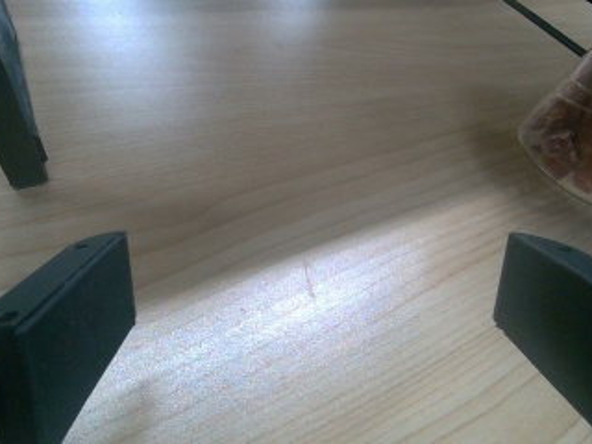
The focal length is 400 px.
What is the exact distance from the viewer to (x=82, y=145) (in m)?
0.162

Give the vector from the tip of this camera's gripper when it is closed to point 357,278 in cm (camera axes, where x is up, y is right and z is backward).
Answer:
(-1.4, 1.8, -4.0)

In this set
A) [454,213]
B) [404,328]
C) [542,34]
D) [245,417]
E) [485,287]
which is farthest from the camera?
[542,34]

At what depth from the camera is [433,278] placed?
163 millimetres

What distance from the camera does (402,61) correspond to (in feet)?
0.880

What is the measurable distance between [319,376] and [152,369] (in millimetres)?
51

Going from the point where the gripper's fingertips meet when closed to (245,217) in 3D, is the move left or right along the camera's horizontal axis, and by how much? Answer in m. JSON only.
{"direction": "left", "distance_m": 0.025}

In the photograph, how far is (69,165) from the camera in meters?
0.153

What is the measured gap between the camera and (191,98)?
0.195m

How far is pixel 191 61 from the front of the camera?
21.5 centimetres

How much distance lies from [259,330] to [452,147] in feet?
0.500

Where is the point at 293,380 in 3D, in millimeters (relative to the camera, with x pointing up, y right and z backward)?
(-49, -1, -124)

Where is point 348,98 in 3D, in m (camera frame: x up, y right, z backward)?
(0.069, 0.029, -0.227)

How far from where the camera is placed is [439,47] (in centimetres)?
29.5

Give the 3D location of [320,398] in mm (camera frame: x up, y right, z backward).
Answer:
(-54, 8, -123)

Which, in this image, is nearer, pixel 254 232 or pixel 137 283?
pixel 137 283

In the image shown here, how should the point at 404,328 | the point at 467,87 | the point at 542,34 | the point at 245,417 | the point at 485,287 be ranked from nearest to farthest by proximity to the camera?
1. the point at 245,417
2. the point at 404,328
3. the point at 485,287
4. the point at 467,87
5. the point at 542,34

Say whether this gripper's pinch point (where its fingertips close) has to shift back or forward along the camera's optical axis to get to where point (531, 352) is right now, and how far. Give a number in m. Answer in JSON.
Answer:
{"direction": "back", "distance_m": 0.029}

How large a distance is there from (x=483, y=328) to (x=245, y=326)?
9.1cm

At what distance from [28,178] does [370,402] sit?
139 mm

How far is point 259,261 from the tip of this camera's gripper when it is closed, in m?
0.039

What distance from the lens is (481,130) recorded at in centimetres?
23.9

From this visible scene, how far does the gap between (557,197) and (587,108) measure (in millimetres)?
48

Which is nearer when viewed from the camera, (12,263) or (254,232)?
(12,263)

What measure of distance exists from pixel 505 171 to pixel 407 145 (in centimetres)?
5.6

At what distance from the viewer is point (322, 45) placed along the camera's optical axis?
0.258m

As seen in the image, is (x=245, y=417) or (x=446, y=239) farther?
(x=446, y=239)
